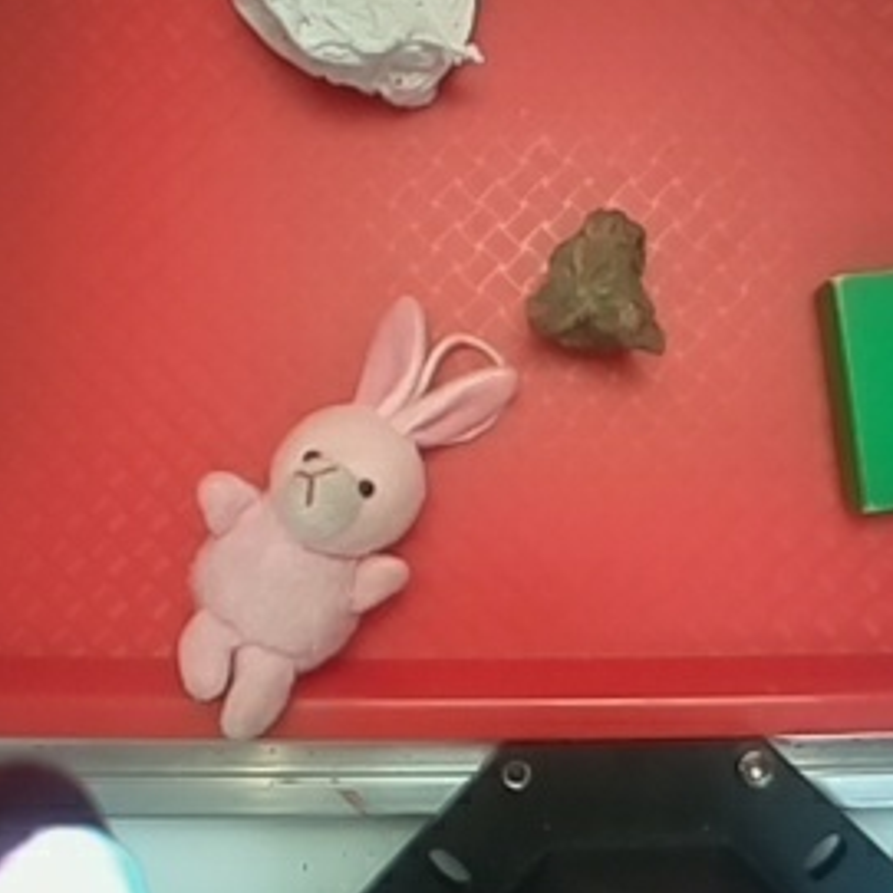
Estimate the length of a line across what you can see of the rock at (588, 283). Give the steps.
Actual size ≈ 2.5 cm
Opposite edges: (538, 283), (644, 283)
Size in the image = 644 - 538 = 106 px
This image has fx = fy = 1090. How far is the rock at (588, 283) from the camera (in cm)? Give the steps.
Depth = focal length * actual size / size in the image = 1090 * 2.5 / 106 = 25.7 cm
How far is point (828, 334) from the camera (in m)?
0.282
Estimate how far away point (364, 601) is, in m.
0.265
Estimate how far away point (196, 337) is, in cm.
28.3
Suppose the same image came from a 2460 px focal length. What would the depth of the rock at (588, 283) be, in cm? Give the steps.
Depth = focal length * actual size / size in the image = 2460 * 2.5 / 106 = 58.0 cm
